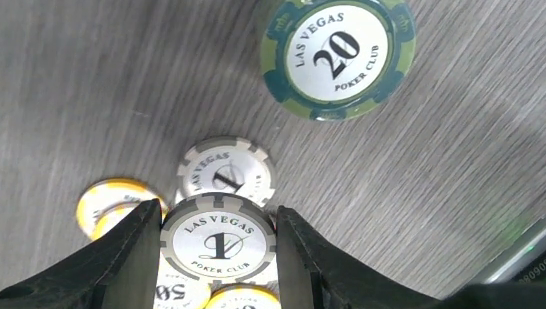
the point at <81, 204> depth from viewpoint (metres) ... 0.17
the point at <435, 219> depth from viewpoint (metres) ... 0.20
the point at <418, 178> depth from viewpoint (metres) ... 0.18
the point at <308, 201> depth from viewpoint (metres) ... 0.19
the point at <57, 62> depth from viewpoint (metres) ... 0.14
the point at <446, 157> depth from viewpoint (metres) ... 0.18
